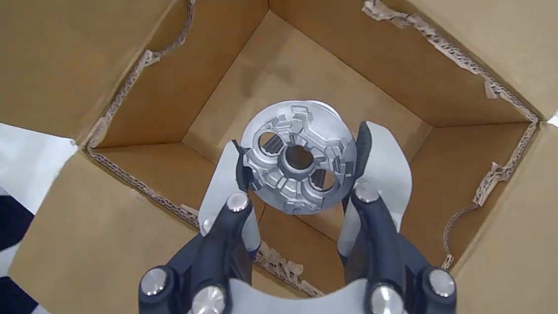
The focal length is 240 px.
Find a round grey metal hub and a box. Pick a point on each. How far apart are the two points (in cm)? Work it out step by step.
Round grey metal hub: pixel (295, 142), depth ≈ 11.4 cm
Box: pixel (435, 6), depth ≈ 17.8 cm
Gap across the image ≈ 14.7 cm
Depth gap = 17.8 − 11.4 = 6.4 cm
Total distance = √(gap across the image² + depth gap²) = √(14.7² + 6.4²) = 16.0 cm
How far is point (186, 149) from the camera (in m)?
0.31
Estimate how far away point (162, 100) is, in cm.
22.7
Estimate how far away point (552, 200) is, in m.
0.18
